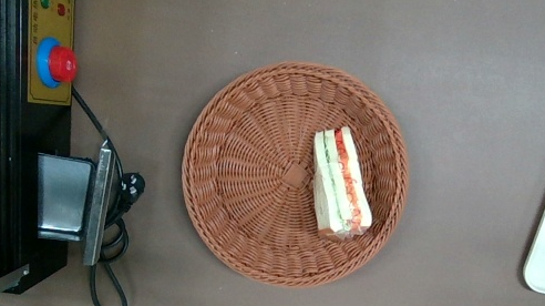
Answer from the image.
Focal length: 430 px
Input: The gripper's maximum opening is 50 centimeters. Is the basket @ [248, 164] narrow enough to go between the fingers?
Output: Yes
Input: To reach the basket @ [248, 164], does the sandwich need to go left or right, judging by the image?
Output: Left
